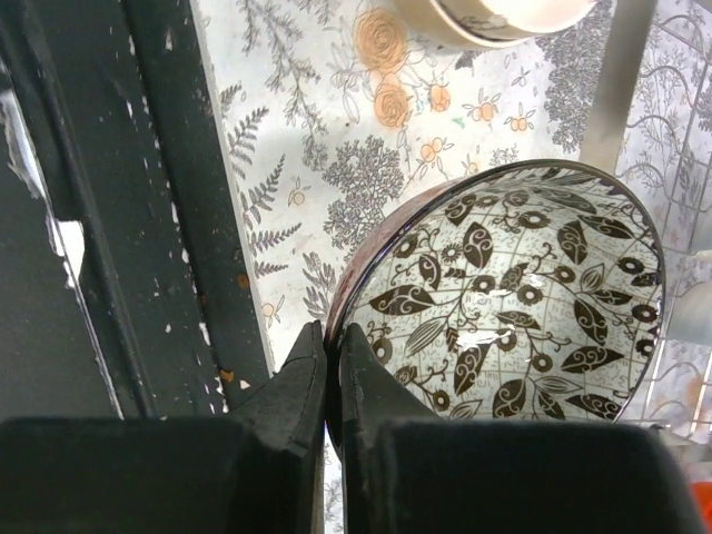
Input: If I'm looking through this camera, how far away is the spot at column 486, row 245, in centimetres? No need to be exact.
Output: The spot at column 486, row 245 sits about 18 centimetres away.
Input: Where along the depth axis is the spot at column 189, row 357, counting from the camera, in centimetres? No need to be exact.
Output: About 28 centimetres.
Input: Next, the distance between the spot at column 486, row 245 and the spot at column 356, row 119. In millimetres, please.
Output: ~167 millimetres
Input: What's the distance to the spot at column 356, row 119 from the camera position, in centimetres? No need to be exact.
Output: The camera is 31 centimetres from the spot at column 356, row 119.
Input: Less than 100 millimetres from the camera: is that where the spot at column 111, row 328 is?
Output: No.
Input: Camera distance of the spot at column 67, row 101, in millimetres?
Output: Around 236 millimetres.
